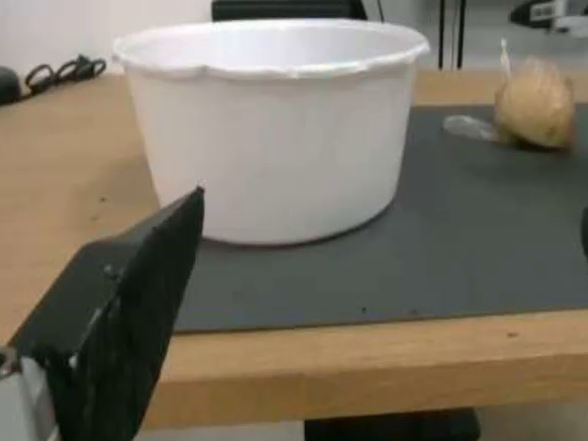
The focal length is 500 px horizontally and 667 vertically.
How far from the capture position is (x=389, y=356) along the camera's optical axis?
0.770 ft

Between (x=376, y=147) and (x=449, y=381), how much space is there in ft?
0.42

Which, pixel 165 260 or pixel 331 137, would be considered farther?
pixel 331 137

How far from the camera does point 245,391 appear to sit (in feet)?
0.77

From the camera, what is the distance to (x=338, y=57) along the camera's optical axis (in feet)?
1.50

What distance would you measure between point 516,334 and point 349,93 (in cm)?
13.6

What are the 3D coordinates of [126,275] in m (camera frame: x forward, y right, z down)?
(0.091, -0.029, 0.007)

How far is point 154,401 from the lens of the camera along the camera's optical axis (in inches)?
9.33

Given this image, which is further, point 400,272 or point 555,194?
point 555,194

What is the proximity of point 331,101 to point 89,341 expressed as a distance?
0.725 ft

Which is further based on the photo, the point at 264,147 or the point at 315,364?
the point at 264,147

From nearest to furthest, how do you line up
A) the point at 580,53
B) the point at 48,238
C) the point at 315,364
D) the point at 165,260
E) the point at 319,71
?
1. the point at 165,260
2. the point at 315,364
3. the point at 319,71
4. the point at 48,238
5. the point at 580,53

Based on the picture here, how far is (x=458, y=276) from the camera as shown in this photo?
0.28 m

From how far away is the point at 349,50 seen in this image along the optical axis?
1.477 feet

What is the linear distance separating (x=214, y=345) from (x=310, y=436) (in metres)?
1.03

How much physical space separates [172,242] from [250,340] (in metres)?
0.15

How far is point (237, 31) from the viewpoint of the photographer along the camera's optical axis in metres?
0.47

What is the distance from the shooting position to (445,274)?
0.936 ft

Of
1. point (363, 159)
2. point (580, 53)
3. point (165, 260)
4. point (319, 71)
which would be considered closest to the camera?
point (165, 260)

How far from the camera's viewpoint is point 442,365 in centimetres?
22.8

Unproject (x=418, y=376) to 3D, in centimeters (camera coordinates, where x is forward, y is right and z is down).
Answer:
(23.0, 6.0, 5.6)

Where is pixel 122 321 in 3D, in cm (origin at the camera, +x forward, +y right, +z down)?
(8.8, -2.9, 1.3)
